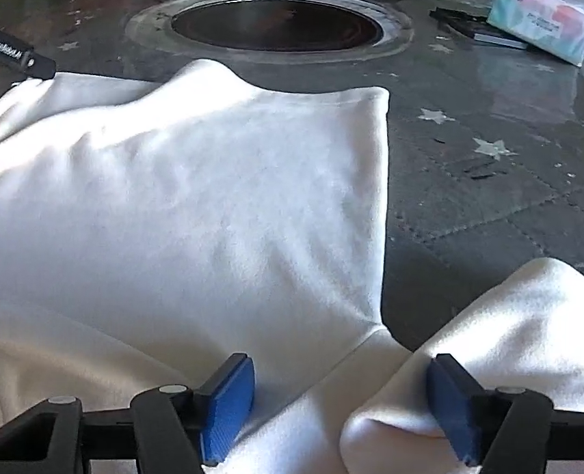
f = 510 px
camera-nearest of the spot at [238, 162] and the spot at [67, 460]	The spot at [67, 460].
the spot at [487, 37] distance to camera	50.4cm.
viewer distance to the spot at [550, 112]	37.2cm.
